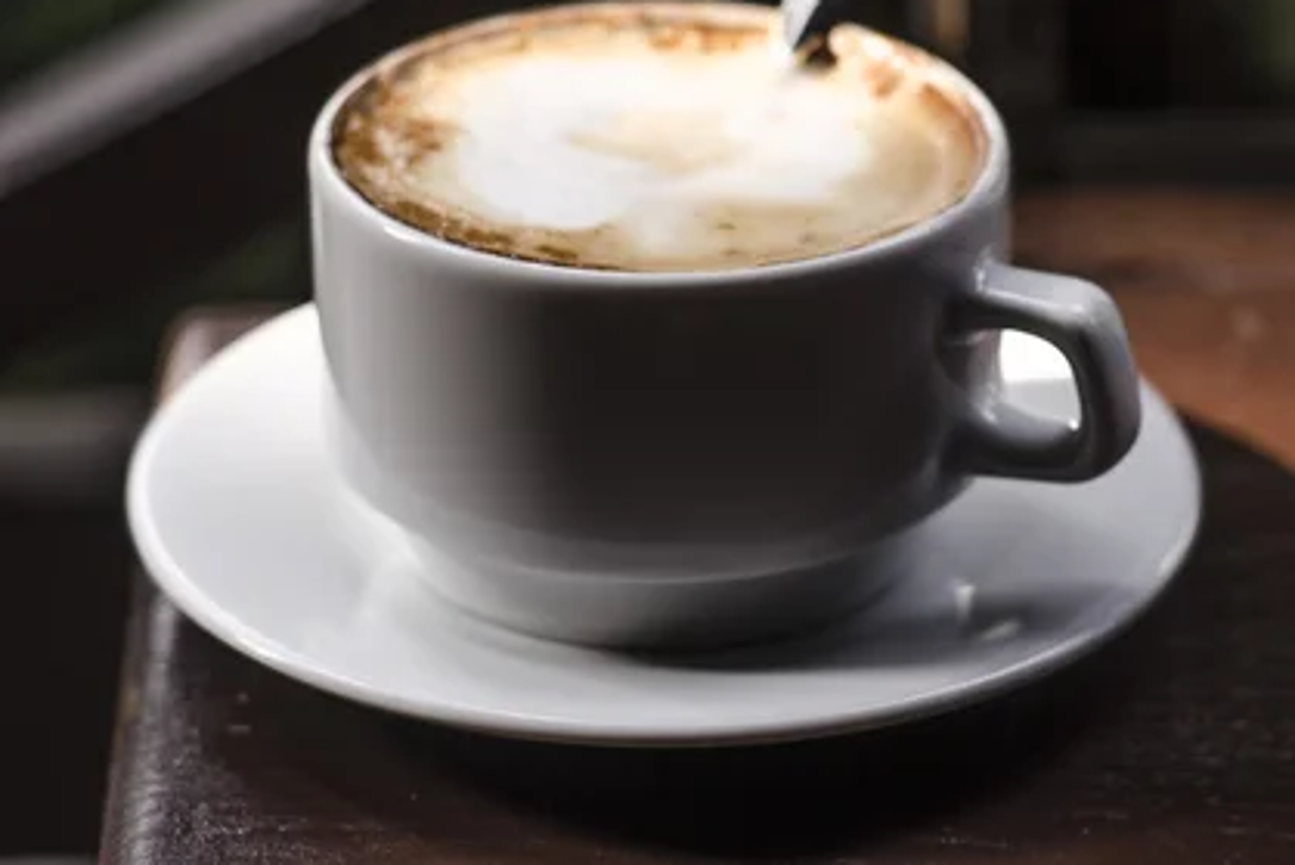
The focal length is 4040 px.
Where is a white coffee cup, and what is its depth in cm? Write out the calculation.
Pixel: (689, 407)
Opposite edges: (329, 420), (1135, 395)
Span in pixels = √((1135 - 329)² + (420 - 395)²) = 806 px
Actual span ≈ 10.4 cm
Depth = focal length × actual span / span in pixels = 4040 × 10.4 / 806 = 52.1 cm
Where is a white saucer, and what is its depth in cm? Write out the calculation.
Pixel: (466, 671)
Opposite edges: (140, 550), (1144, 606)
Span in pixels = √((1144 - 140)² + (606 - 550)²) = 1006 px
Actual span ≈ 13.5 cm
Depth = focal length × actual span / span in pixels = 4040 × 13.5 / 1006 = 54.2 cm
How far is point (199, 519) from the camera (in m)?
0.556
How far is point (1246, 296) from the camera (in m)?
0.680
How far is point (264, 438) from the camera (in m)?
0.581
